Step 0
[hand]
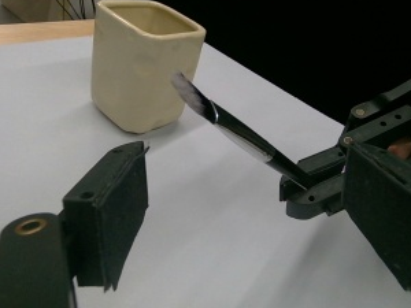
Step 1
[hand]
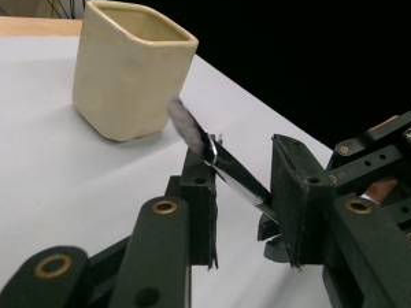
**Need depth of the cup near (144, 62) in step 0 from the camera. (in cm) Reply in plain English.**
From where the picture was taken, the cup near (144, 62) in step 0 is about 24.5 cm away.

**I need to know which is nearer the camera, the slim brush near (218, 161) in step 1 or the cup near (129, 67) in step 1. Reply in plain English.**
Of the slim brush near (218, 161) in step 1 and the cup near (129, 67) in step 1, the shallower in depth is the slim brush.

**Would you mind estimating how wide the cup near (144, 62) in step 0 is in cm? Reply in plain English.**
The width of the cup near (144, 62) in step 0 is 9.6 cm.

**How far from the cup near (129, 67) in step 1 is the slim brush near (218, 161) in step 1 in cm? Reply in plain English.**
The distance of the slim brush near (218, 161) in step 1 from the cup near (129, 67) in step 1 is about 17.0 cm.

